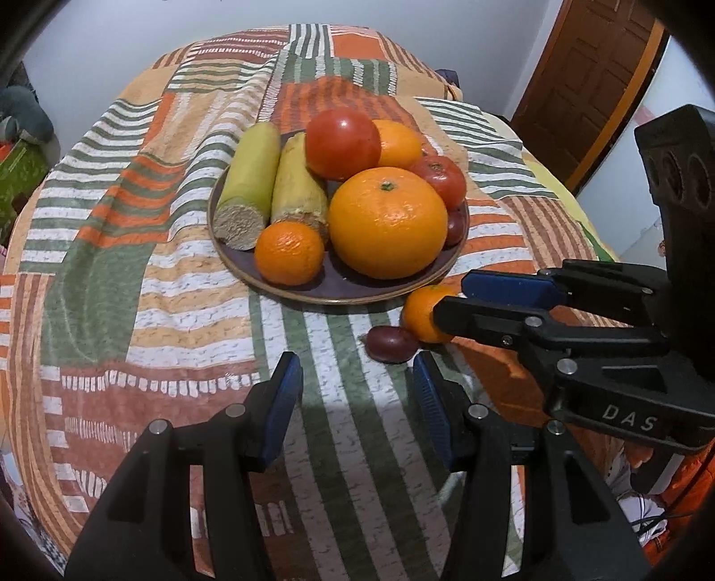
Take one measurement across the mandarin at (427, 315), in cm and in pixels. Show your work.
Physical size ≈ 3.2 cm
Opposite edges: (424, 343), (432, 284)
Apparent size = √((432 − 424)² + (343 − 284)²) = 60 px
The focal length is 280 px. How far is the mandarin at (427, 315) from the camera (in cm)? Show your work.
Distance from the camera = focal length × physical size / apparent size = 280 × 3.2 / 60 = 14.9 cm
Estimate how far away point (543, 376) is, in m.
0.070
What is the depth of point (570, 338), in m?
0.071
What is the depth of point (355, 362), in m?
0.141
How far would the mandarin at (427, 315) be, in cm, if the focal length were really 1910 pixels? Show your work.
Distance from the camera = focal length × physical size / apparent size = 1910 × 3.2 / 60 = 101.9 cm
